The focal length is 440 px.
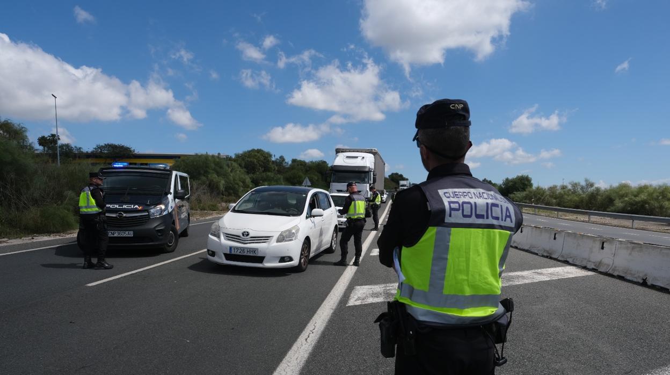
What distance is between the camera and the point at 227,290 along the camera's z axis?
21.8 feet

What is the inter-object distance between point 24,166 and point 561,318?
60.0 feet

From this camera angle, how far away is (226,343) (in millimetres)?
4422

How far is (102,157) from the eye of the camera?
77938mm

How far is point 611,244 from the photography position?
8.55 m

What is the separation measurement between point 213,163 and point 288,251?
35.2 meters

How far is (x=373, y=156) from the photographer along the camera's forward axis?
3045 centimetres

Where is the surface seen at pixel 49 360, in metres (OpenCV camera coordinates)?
(-2.51, 1.52, 3.86)

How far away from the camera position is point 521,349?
4395mm

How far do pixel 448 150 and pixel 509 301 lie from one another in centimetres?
88

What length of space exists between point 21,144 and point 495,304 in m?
21.2

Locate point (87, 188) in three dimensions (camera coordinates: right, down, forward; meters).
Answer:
(-4.58, 0.01, 8.12)

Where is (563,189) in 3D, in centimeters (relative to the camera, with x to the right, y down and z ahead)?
(2412, 20, 4631)

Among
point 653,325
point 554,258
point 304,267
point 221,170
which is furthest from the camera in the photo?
point 221,170

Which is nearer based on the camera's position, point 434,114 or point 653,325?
point 434,114

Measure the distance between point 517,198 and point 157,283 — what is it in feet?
173

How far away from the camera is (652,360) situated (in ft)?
13.5

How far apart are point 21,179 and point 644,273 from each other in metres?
19.2

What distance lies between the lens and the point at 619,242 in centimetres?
836

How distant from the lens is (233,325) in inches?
195

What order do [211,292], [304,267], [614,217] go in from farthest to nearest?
[614,217], [304,267], [211,292]

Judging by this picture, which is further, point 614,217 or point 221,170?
point 221,170

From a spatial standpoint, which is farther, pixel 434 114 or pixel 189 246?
pixel 189 246
